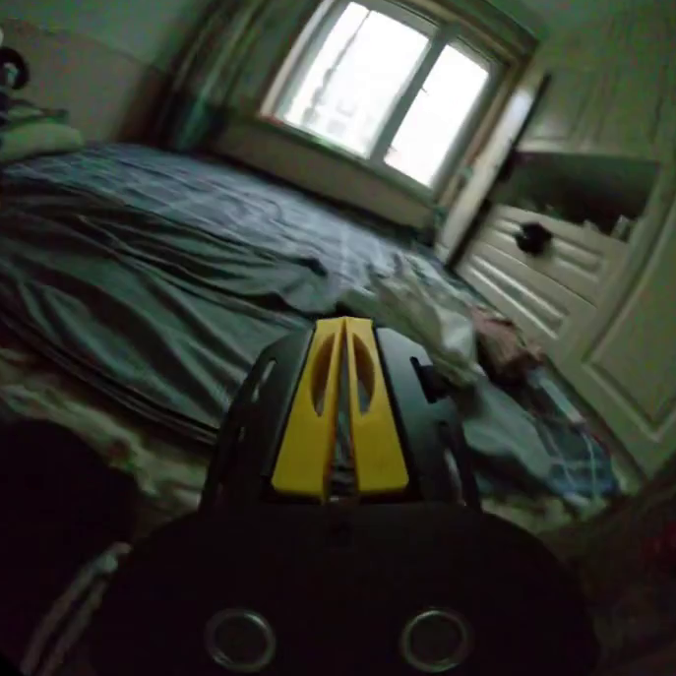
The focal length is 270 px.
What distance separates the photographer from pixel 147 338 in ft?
1.47

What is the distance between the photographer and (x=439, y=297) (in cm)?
103.7

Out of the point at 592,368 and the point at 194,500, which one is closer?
the point at 194,500

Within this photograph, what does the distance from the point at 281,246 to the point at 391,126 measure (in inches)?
102.43

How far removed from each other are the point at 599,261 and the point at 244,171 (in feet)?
9.56

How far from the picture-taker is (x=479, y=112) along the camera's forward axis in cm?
230.0

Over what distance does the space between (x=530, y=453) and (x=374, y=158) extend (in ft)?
10.53

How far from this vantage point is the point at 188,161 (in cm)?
183.5

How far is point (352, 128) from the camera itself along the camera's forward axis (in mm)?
2679

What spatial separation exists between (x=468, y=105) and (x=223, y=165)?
292.2cm

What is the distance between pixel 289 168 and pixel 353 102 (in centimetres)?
118.3

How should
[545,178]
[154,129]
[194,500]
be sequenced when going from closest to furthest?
[194,500]
[545,178]
[154,129]

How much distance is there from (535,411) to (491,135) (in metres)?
2.90

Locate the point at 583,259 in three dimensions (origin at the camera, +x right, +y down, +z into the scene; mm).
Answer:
(1326, -412, 1087)

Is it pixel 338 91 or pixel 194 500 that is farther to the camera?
pixel 338 91

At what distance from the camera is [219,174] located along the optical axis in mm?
1858

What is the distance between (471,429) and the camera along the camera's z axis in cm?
62.1

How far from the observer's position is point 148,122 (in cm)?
185.2

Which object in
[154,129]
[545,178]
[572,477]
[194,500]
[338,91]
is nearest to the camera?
[194,500]

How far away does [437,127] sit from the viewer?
2.59 metres

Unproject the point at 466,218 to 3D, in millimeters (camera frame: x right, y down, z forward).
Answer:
(1172, -1082, 2206)

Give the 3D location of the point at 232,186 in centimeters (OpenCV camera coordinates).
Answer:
(-76.1, -106.0, 170.8)

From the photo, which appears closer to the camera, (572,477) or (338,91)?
(572,477)
